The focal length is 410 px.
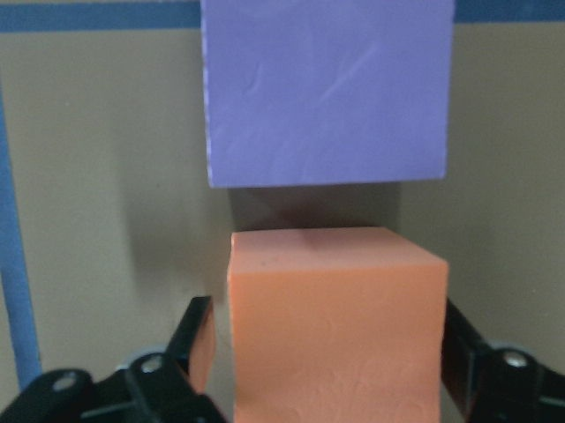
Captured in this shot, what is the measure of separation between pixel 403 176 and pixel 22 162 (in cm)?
13.3

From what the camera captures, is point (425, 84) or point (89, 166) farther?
point (89, 166)

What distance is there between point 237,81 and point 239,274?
49 mm

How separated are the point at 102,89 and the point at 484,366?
149mm

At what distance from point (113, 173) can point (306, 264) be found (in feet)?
0.27

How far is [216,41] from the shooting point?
92 millimetres

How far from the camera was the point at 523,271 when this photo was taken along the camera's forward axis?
0.17m

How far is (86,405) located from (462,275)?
0.457 feet

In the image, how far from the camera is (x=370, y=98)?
9.6cm

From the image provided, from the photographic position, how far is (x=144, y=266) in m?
0.15

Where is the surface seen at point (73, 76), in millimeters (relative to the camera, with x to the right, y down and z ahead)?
(-75, -49, 146)

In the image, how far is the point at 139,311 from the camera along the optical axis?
0.16 metres

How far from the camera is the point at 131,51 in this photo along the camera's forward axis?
0.15 meters

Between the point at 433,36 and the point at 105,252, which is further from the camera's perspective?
the point at 105,252

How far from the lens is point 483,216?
0.16m

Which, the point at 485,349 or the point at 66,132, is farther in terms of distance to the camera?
the point at 66,132

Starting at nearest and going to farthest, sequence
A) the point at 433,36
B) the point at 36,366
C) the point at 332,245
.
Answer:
the point at 433,36, the point at 332,245, the point at 36,366

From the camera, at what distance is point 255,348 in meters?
0.11

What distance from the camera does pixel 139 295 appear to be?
0.16 m

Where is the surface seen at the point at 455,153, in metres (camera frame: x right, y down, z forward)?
(0.067, -0.023, 0.160)

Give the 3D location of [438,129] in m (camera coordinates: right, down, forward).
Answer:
(0.037, -0.020, 0.098)

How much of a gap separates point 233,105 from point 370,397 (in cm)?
8.7

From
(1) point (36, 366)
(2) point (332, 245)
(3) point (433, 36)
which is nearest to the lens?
(3) point (433, 36)
